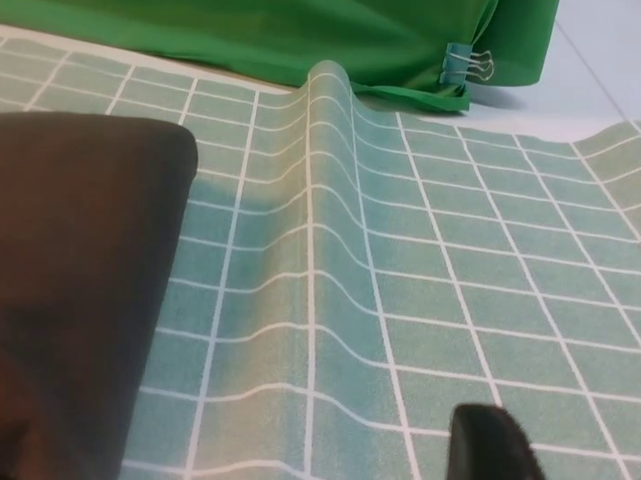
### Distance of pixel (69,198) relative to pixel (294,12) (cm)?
34.0 cm.

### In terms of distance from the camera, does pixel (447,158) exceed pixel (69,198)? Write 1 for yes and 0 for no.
1

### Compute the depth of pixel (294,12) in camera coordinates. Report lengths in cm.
66.3 cm.

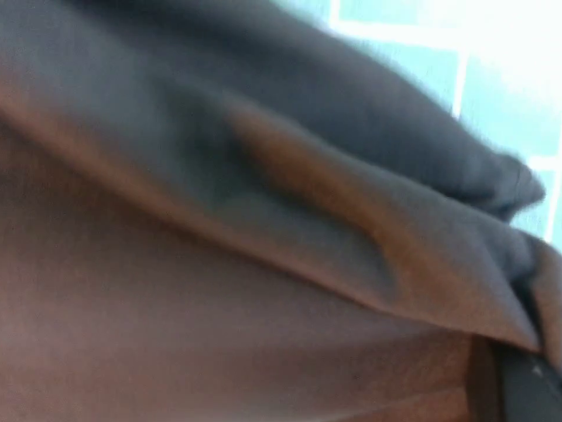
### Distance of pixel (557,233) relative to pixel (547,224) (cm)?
0.6 cm.

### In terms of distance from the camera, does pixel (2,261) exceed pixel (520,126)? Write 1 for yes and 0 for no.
0

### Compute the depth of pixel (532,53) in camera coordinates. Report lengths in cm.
17.9 cm.

